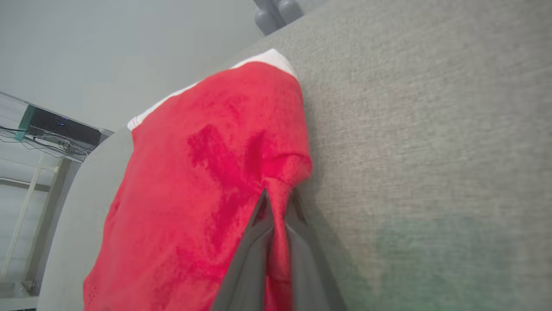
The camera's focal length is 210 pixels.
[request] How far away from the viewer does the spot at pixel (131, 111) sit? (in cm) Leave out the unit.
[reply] 89.0
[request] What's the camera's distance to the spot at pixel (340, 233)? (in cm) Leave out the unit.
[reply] 10.1
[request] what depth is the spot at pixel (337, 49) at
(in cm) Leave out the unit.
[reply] 14.8
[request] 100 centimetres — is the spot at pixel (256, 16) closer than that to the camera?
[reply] Yes.
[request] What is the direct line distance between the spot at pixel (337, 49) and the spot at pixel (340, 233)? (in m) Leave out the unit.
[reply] 0.126
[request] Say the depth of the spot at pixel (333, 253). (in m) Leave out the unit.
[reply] 0.099
